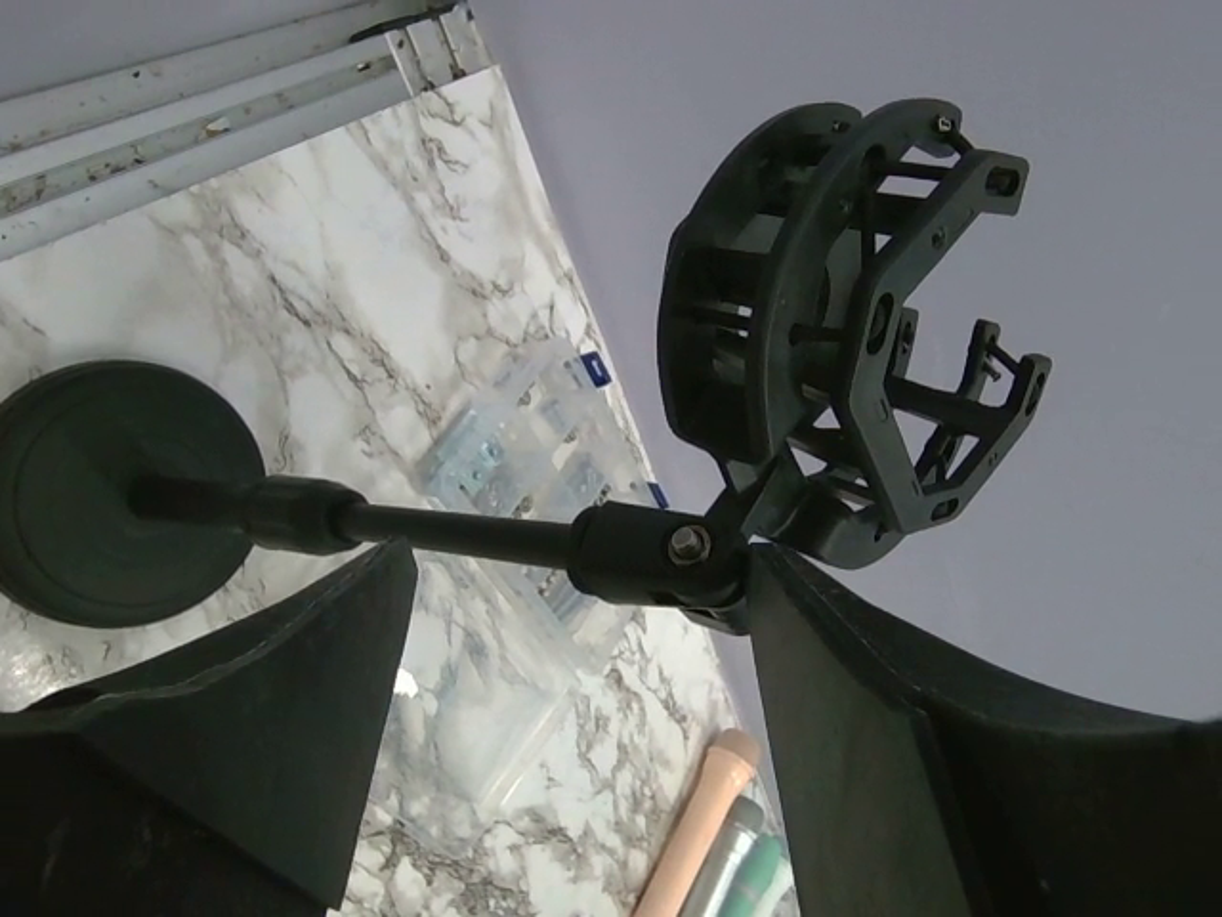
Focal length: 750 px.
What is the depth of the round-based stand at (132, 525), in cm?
30.3
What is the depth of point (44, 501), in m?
0.275
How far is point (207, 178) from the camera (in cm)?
33.5
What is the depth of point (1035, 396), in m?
0.180
